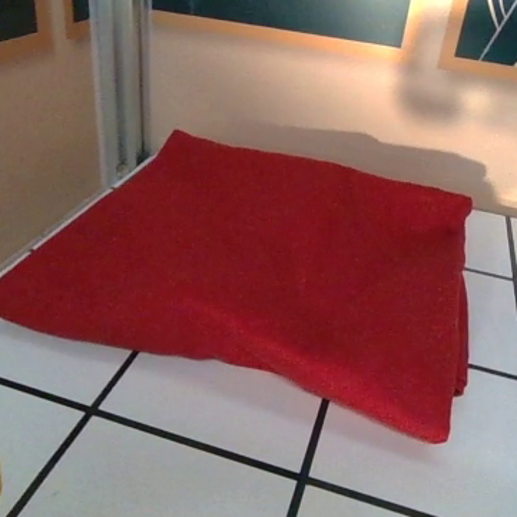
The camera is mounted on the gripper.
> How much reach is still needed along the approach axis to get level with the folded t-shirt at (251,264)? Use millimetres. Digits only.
216
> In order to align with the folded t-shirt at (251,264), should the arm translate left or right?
left
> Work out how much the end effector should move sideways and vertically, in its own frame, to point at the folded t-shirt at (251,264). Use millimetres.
left: 13 / down: 77
